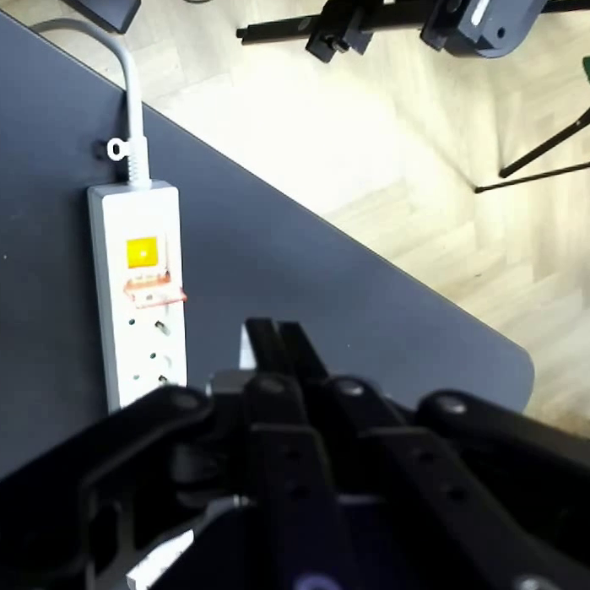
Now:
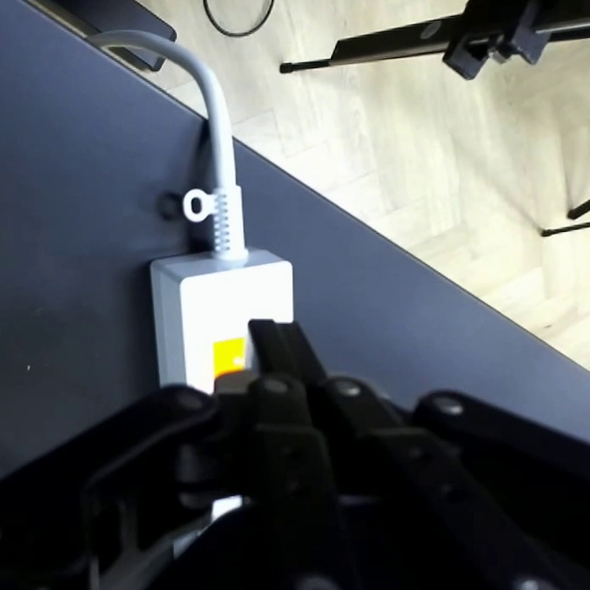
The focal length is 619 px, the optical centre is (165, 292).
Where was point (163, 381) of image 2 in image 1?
[96, 270]
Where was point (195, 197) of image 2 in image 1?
[115, 143]
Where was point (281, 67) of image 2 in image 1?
[237, 31]
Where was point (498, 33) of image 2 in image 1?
[339, 31]
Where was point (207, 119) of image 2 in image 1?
[125, 90]
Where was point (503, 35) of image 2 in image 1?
[341, 33]
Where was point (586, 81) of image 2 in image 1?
[519, 50]
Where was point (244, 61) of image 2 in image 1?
[203, 25]
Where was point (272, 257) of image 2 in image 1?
[166, 184]
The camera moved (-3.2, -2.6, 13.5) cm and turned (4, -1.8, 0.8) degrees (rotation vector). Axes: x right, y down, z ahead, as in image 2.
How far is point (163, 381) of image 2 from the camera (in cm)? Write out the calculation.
Same point in image 1: (96, 270)
Lens distortion: small
With the camera's turn undone = (96, 270) rotated by (-4, 1.8, -0.8) degrees = (116, 314)
Shift in y = 314 - 381 = -67 px
Pixels from centre = 314 - 292 = 22 px
Depth = (focal length · move down - pixels from centre · move ahead) / shift = (619 · (-2.6) - 22 · 13.5) / (-67) = (-1609.4 - 297) / (-67) = -1906.4 / (-67) = 28.5 cm
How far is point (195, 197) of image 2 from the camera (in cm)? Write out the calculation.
Same point in image 1: (115, 143)
Lens distortion: small
With the camera's turn undone = (115, 143) rotated by (-4, 1.8, -0.8) degrees = (133, 189)
Shift in x = 133 - 195 = -62 px
Pixels from centre = 133 - 165 = -32 px
Depth = (focal length · move right - pixels from centre · move ahead) / shift = (619 · (-3.2) - (-32) · 13.5) / (-62) = (-1980.8 - (-432)) / (-62) = -1548.8 / (-62) = 25.0 cm
